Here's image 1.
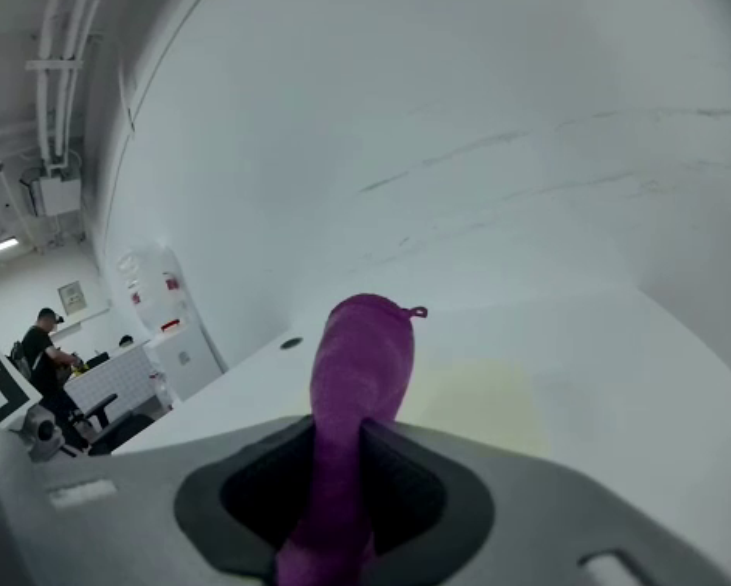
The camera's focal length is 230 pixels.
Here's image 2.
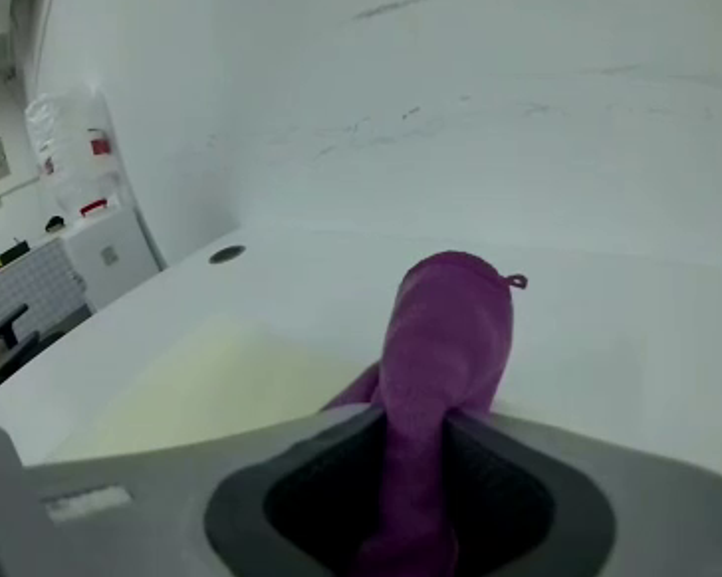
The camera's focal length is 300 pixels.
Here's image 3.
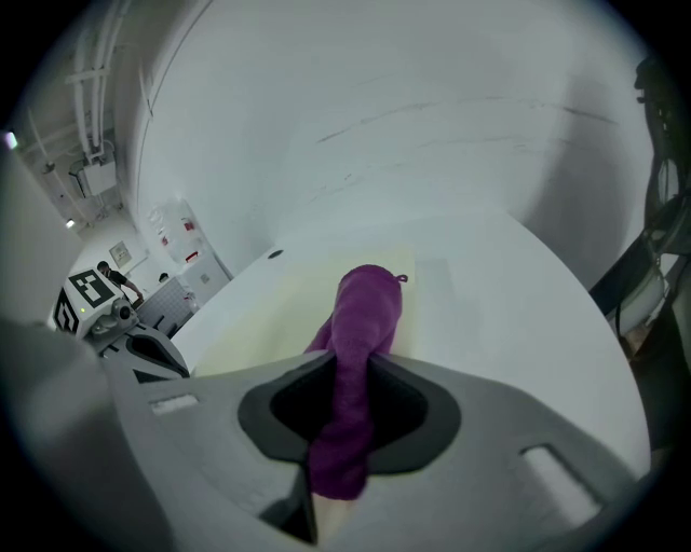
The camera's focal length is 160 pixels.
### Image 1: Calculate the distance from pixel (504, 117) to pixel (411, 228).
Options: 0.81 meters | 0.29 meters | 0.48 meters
0.29 meters

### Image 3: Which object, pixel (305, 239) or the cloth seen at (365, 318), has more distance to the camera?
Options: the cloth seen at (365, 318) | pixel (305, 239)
pixel (305, 239)

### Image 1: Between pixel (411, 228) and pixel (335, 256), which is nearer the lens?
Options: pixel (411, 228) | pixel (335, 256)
pixel (411, 228)

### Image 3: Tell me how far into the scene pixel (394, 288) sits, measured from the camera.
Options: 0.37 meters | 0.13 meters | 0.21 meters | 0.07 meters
0.13 meters

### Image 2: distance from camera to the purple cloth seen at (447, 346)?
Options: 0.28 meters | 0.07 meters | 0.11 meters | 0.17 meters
0.11 meters

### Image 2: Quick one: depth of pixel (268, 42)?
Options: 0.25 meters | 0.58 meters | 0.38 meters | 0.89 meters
0.38 meters

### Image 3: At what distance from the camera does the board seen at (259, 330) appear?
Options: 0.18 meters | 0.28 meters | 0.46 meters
0.28 meters

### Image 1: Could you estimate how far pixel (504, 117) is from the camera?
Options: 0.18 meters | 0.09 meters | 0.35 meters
0.35 meters

